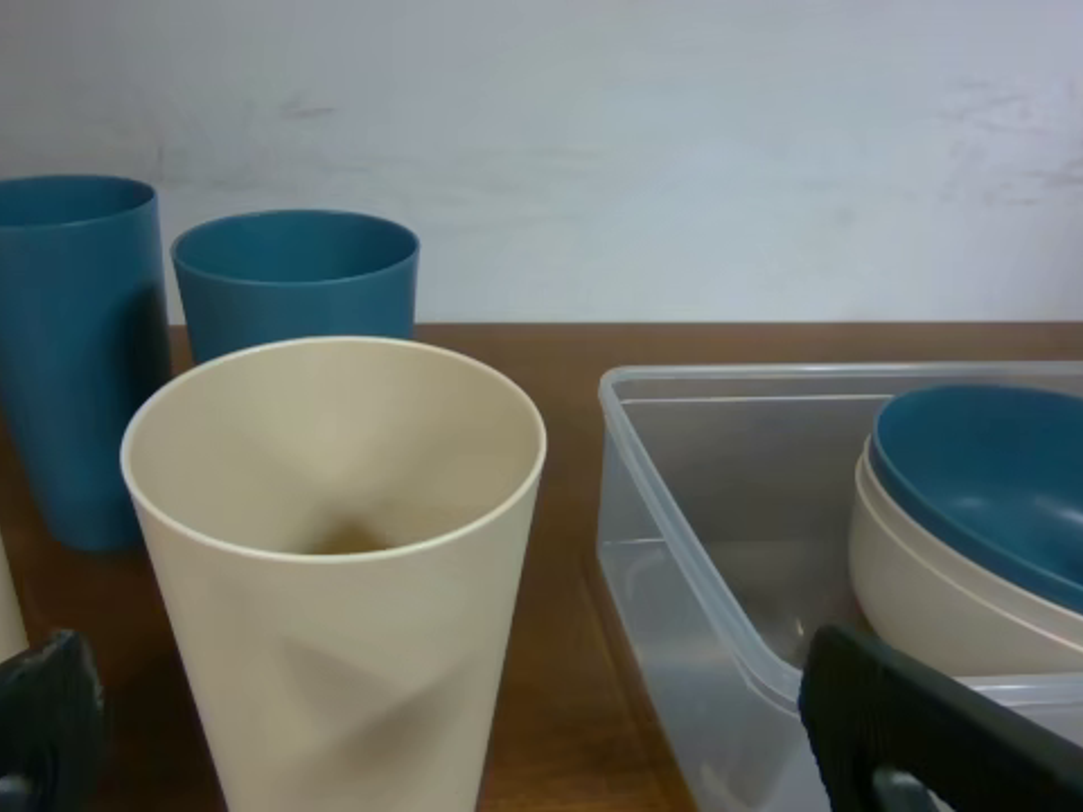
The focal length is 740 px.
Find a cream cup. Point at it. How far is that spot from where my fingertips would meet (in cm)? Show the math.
Where the fingertips would meet: pixel (454, 667), depth: about 9.5 cm
Cream cup: pixel (337, 562), depth: about 13.3 cm
Forward = object depth - fingertip depth = 13.3 - 9.5 = 3.8 cm
Right of the fingertips: about -2.2 cm
Down from the fingertips: about -0.6 cm
Straight-line distance = sqrt(forward^2 + right^2 + down^2) = sqrt(3.8^2 + (-2.2)^2 + (-0.6)^2) = 4.4 cm
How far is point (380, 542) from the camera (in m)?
0.23
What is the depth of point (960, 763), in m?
0.07
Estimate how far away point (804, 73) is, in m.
0.58
